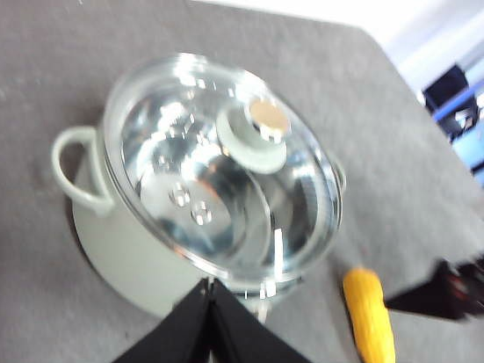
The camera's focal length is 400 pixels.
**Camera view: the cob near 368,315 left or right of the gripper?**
Right

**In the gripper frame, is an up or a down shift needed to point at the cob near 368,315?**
Down

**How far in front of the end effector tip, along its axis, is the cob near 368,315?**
297 mm

